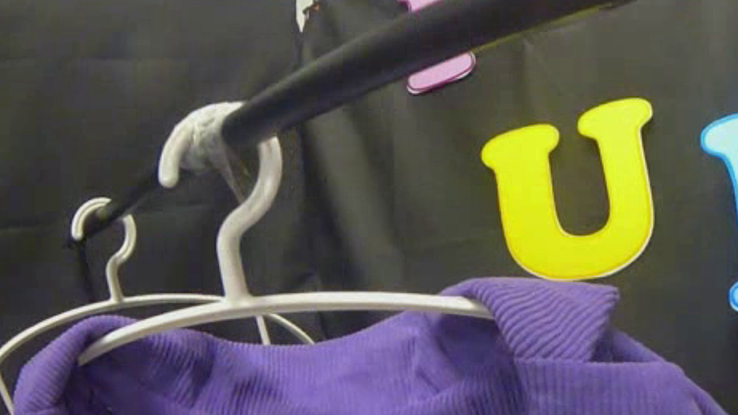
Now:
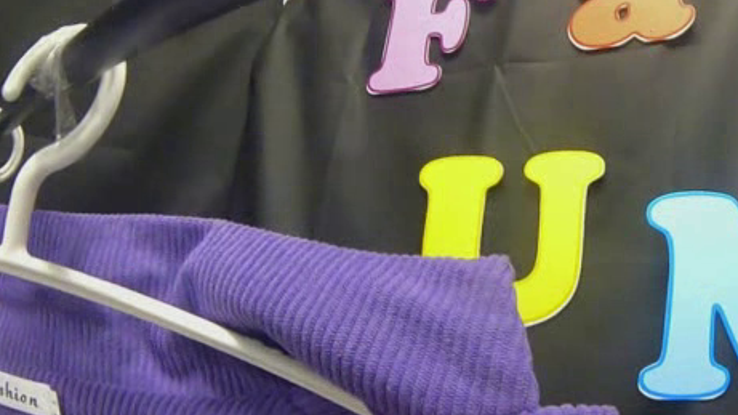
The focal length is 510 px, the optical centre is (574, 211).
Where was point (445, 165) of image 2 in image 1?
[504, 141]
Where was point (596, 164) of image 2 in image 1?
[643, 107]
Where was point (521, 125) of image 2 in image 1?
[563, 88]
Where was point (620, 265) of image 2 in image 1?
[688, 195]
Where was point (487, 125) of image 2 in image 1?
[532, 95]
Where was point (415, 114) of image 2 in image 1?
[461, 100]
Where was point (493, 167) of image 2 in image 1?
[549, 132]
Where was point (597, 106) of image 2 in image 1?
[629, 54]
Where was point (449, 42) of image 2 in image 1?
hidden
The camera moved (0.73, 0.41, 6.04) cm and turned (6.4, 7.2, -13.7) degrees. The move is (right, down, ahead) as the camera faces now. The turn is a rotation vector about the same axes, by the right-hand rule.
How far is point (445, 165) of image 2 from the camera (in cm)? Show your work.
Match in image 1: (504, 141)
Lens distortion: too large to triangulate
Depth ≈ 97.3 cm
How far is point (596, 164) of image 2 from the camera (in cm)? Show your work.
Match in image 1: (643, 107)
Lens distortion: too large to triangulate
Depth ≈ 90.0 cm
